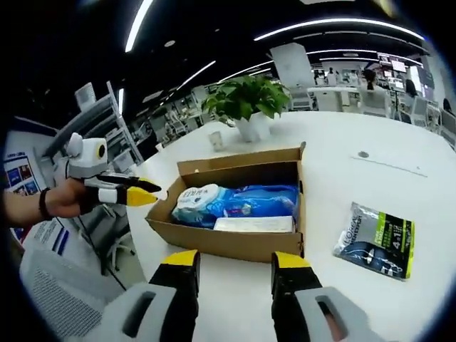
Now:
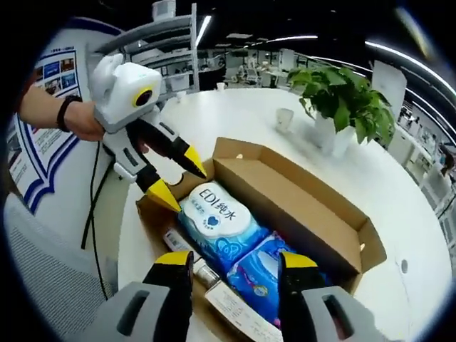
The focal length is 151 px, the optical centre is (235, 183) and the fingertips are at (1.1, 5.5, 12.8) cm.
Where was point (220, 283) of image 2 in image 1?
[219, 219]
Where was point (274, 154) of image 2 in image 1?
[218, 159]
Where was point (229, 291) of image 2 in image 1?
[227, 218]
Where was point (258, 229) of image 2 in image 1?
[226, 189]
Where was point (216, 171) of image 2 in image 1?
[186, 182]
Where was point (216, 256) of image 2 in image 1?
[211, 216]
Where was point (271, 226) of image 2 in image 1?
[234, 187]
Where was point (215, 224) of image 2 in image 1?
[200, 199]
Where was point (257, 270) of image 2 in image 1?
[237, 200]
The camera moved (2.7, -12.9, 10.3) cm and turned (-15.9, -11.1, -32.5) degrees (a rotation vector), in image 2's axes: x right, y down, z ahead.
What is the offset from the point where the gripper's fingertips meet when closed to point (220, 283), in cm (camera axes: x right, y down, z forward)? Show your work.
Same point in image 1: (219, 219)
Lens distortion: too large to triangulate
Estimated depth ≈ 14.2 cm
Right of the camera ≈ -1.7 cm
Down from the camera ≈ 11.2 cm
Offset = (right, down, depth) − fingertips = (-1.7, 11.2, 14.2) − (1.1, 5.5, 12.8) = (-2.8, 5.7, 1.4) cm
Between the fingers? no
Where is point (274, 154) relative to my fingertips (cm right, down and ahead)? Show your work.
Same point in image 1: (218, 159)
Lens distortion: small
Corrected for the turn = (218, 159) rotated by (15.9, 11.1, 32.5) degrees = (275, 117)
Shift in y = 117 − 154 = -37 px
Pixels from centre = 117 − 183 = -66 px
Depth = (focal length × move down − pixels from centre × move ahead) ÷ shift = (151 × (-12.9) − (-66) × 10.3) ÷ (-37) = (-1947.9 − (-679.8)) ÷ (-37) = -1268.1 ÷ (-37) = 34.3 cm
Right of the camera ≈ 9.2 cm
Down from the camera ≈ -6.7 cm
Offset = (right, down, depth) − fingertips = (9.2, -6.7, 34.3) − (1.1, 5.5, 12.8) = (8.1, -12.2, 21.5) cm
Between the fingers? no
